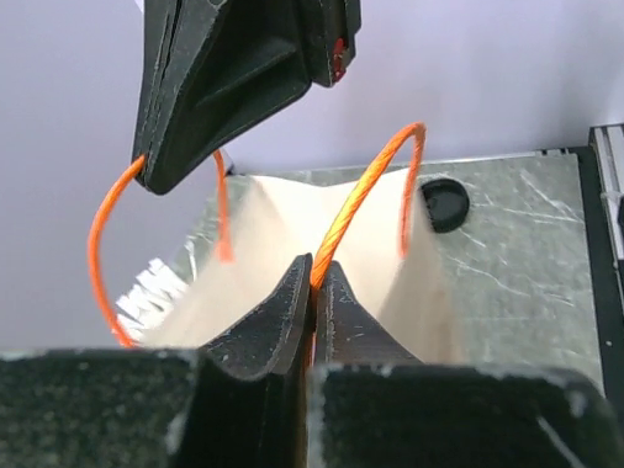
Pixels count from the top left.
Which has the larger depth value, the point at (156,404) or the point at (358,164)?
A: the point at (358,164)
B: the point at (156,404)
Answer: A
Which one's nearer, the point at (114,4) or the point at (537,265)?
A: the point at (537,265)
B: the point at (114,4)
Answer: A
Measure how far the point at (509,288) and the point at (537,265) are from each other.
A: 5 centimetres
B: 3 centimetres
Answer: A
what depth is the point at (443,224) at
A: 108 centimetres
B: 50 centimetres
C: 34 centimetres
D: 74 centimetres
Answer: D
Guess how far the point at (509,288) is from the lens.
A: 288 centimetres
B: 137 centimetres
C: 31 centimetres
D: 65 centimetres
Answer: D
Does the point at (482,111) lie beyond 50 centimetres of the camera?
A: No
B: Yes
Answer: B
